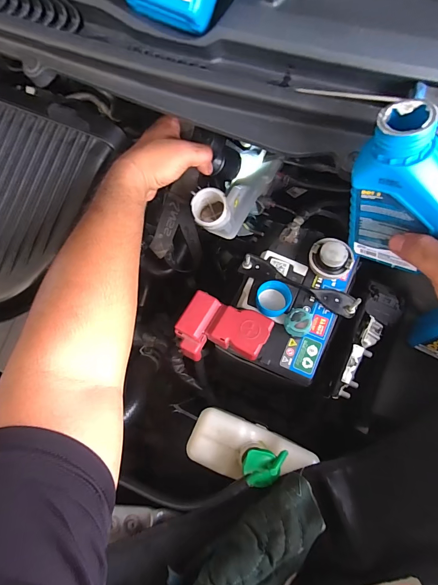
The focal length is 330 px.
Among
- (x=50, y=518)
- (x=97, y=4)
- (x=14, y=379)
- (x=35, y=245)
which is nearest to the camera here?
(x=50, y=518)

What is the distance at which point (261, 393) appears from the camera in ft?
1.75

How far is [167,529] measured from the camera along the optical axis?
13.21 inches

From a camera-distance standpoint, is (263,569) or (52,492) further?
(263,569)

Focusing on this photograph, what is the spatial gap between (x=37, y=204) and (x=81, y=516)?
361mm

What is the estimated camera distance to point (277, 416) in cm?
52.3

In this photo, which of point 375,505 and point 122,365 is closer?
point 122,365

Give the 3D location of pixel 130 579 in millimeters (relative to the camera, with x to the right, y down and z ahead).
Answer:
(-92, 300, 306)

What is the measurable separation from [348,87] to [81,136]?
0.985 feet

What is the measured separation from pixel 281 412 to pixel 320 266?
25.7 centimetres

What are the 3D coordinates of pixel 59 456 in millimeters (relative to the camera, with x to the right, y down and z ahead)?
(-99, 103, 191)

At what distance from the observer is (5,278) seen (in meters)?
0.40

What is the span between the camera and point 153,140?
39.1 centimetres

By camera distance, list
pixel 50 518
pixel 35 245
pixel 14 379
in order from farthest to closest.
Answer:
pixel 35 245
pixel 14 379
pixel 50 518

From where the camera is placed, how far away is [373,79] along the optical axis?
0.964 ft

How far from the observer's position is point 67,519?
17.4 centimetres

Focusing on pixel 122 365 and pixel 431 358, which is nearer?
pixel 122 365

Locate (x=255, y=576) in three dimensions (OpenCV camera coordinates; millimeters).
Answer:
(35, 273, 281)

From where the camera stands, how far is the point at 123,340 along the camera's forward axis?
0.28 meters

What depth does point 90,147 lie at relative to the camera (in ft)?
1.37

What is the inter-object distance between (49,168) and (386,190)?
0.38 m

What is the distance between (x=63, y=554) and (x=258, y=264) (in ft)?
1.13

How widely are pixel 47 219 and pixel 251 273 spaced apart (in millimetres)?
259
